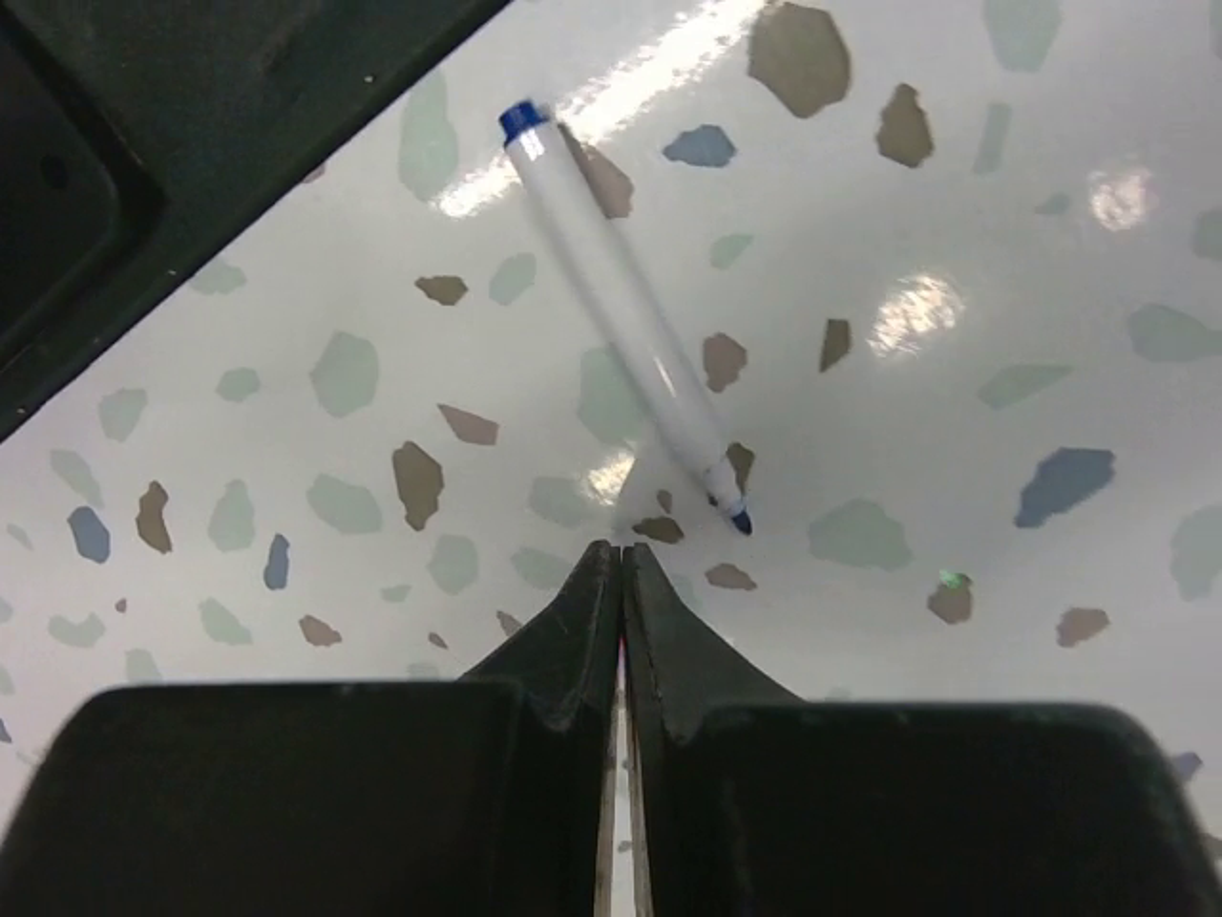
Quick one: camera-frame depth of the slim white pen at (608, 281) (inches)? 5.5 inches
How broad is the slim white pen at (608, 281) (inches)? 0.4 inches
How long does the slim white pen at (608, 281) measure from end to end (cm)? 9.1 centimetres
